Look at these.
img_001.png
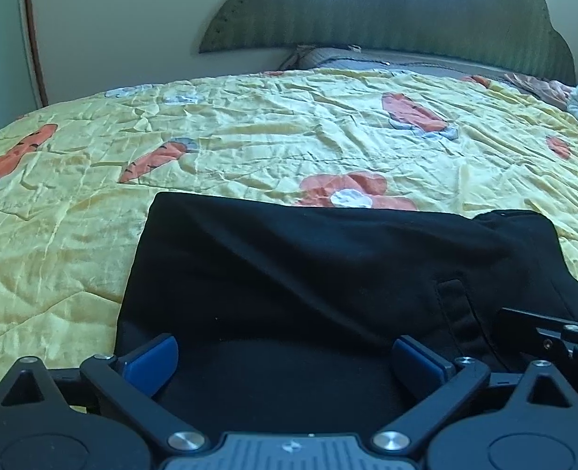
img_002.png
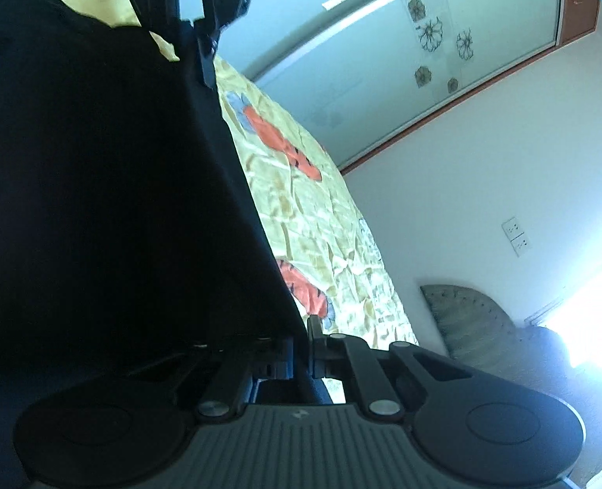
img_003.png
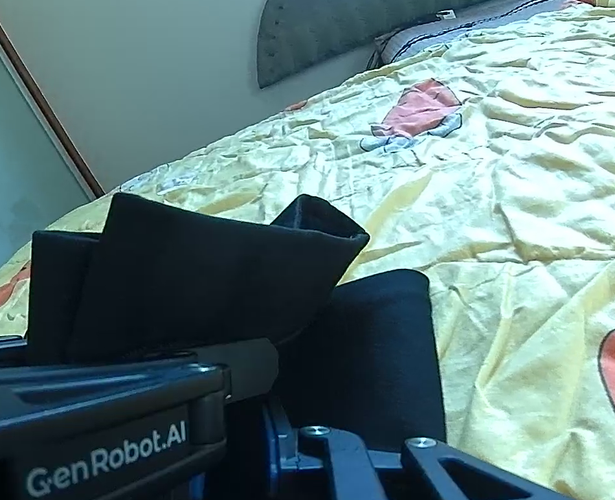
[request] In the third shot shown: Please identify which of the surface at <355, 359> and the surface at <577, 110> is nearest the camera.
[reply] the surface at <355, 359>
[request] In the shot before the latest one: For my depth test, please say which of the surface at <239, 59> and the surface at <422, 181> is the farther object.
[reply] the surface at <422, 181>
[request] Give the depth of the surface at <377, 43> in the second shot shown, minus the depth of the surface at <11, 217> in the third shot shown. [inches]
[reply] -16.9 inches
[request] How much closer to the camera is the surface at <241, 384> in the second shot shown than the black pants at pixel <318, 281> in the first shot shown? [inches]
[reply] 4.1 inches
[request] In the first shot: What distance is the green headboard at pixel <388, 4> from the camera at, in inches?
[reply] approximately 47.1 inches
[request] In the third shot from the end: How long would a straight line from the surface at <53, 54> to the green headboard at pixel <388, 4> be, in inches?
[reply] approximately 56.6 inches
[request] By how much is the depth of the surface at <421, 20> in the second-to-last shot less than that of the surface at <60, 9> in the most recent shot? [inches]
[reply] 24.3 inches
